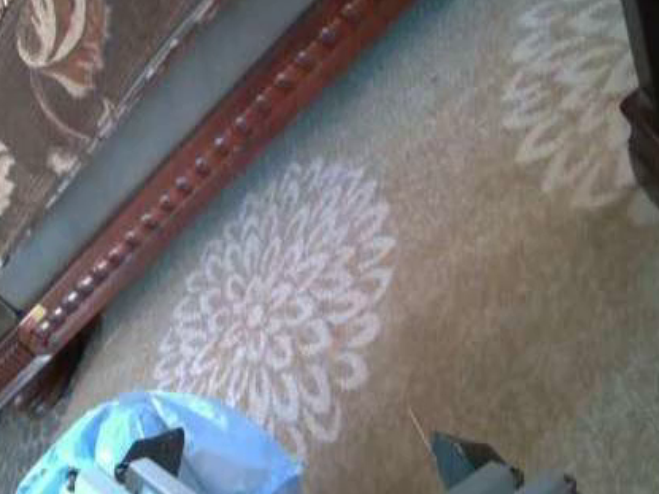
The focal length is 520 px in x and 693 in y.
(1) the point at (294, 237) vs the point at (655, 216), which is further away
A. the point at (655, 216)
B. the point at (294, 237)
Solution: B. the point at (294, 237)
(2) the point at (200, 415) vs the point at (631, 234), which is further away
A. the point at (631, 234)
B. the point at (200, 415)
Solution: A. the point at (631, 234)
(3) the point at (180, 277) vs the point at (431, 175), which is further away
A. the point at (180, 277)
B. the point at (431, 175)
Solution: A. the point at (180, 277)
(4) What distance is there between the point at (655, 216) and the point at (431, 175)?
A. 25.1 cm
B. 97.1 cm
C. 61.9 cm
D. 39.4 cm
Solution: A. 25.1 cm
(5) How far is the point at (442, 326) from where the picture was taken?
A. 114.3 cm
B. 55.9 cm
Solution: B. 55.9 cm
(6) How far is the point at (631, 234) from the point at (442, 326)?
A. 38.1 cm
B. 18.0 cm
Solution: B. 18.0 cm
